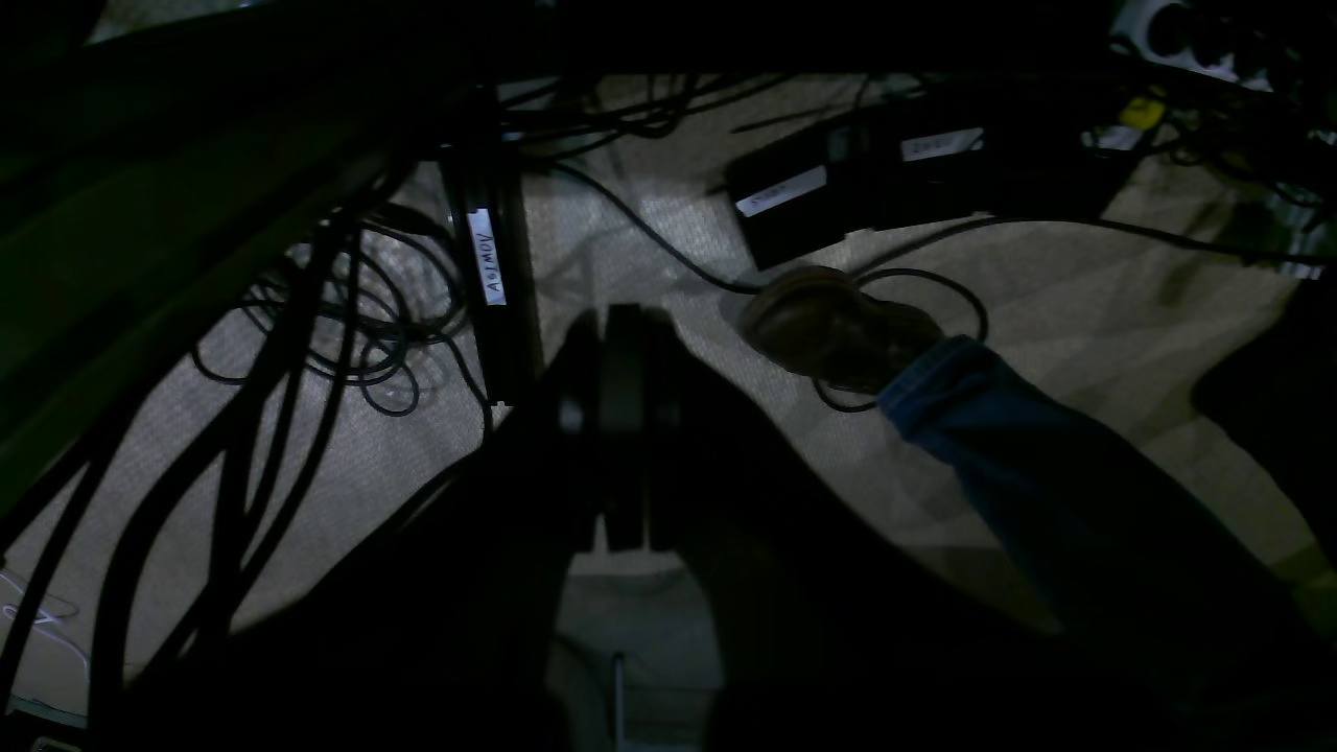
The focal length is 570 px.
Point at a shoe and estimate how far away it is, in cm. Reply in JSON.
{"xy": [825, 324], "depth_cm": 52.0}
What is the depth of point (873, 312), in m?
0.533
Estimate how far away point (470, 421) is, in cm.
64.8
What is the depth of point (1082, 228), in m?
0.569
